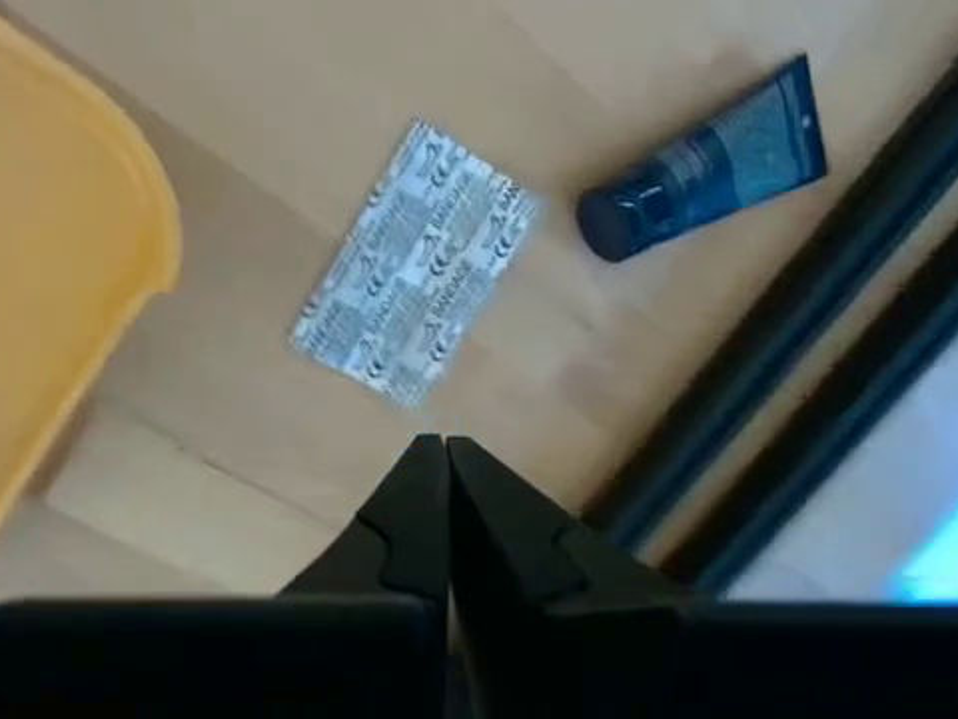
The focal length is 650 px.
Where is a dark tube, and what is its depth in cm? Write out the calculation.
Position in the image: (707, 162)
Edge pixels: (595, 254), (815, 111)
Apparent size = √((815 − 595)² + (254 − 111)²) = 262 px
True size ≈ 9.6 cm
Depth = focal length × true size / apparent size = 650 × 9.6 / 262 = 23.8 cm
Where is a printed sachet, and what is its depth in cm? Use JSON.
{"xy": [412, 290], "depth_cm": 23.6}
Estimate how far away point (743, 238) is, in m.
0.253
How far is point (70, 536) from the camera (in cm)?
24.2
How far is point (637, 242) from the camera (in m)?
0.218
